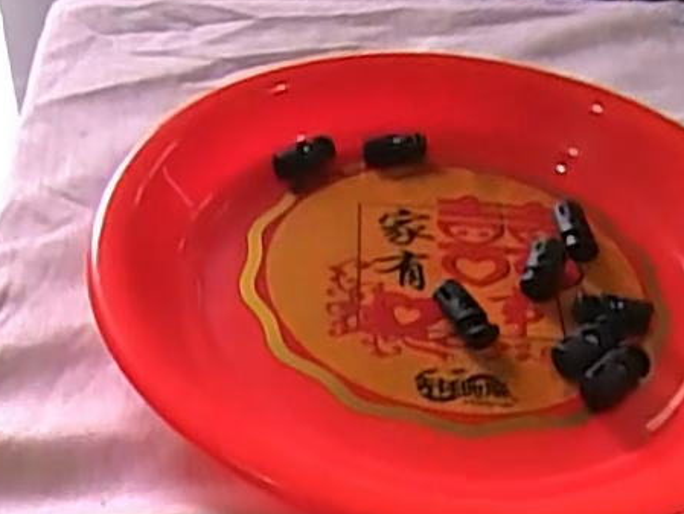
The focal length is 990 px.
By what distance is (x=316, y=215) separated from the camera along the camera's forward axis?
15.99 inches

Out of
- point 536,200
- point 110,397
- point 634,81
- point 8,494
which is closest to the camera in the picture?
point 8,494

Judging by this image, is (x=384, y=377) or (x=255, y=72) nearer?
(x=384, y=377)

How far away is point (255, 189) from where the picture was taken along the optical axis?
1.347 ft

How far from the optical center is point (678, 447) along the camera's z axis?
31.7 cm

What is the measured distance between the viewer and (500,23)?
0.536 meters

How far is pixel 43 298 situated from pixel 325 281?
0.340 feet

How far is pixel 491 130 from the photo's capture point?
433 mm

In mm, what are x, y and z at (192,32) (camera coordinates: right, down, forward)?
(-77, -115, 511)

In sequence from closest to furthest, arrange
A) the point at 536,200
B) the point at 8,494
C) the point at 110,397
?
the point at 8,494
the point at 110,397
the point at 536,200

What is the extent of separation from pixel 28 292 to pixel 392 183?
0.155 m

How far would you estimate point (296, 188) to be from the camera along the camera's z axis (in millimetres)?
421

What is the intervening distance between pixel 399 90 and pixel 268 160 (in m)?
0.074

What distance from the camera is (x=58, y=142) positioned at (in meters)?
0.434

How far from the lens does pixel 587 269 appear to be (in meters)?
0.383

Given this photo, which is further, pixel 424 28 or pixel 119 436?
pixel 424 28

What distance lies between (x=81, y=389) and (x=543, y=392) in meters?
0.156

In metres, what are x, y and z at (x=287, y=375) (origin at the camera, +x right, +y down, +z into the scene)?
(-0.019, 0.041, 0.338)

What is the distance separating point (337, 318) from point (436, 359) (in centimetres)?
3.9

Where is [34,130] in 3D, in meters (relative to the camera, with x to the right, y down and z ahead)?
(-0.135, -0.055, 0.433)

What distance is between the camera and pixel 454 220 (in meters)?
0.403

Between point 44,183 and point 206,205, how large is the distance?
7.5cm

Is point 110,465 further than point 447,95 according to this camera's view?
No
